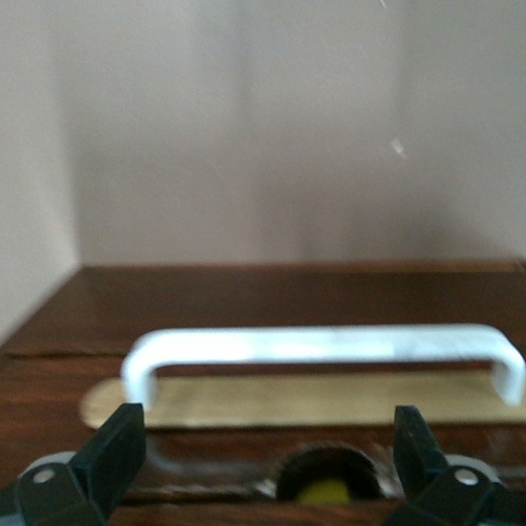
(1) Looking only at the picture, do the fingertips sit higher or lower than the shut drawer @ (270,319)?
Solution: Lower
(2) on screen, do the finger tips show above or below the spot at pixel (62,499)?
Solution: Above
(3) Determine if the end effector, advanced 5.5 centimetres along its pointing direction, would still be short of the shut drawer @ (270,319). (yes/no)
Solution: Yes
